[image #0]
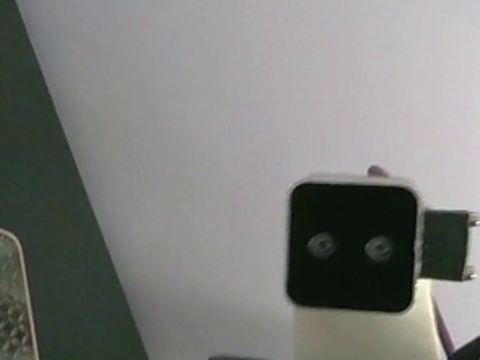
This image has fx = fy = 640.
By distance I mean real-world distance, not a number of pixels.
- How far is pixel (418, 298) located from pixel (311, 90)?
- About 54.9 cm.
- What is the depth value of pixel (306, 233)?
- About 20.1 cm.
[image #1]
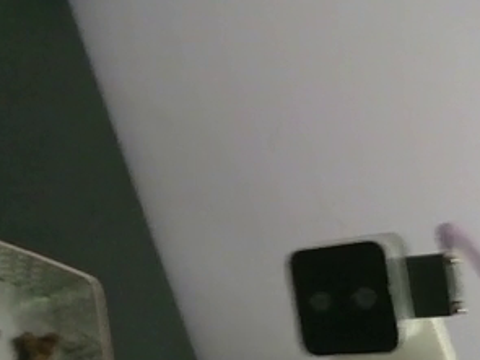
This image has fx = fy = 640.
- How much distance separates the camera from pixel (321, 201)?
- About 77.0 cm.
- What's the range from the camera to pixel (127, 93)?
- About 86.4 cm.
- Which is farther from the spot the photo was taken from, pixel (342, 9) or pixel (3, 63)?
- Pixel (342, 9).
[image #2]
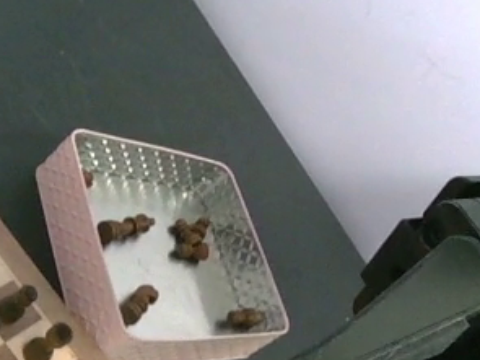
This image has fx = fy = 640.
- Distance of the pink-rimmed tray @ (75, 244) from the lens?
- About 44.6 cm.
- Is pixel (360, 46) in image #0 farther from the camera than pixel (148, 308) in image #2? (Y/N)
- Y.
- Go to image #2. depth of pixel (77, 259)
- About 44.2 cm.
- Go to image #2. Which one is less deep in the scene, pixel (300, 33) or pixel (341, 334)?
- Pixel (341, 334).
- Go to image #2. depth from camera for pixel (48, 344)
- About 36.7 cm.
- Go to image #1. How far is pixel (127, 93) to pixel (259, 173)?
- About 21.2 cm.
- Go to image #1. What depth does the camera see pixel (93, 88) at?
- About 79.9 cm.
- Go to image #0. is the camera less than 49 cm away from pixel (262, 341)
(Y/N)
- N.
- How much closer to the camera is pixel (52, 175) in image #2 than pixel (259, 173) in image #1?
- 32.2 cm.
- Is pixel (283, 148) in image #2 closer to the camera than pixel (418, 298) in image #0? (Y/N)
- N.
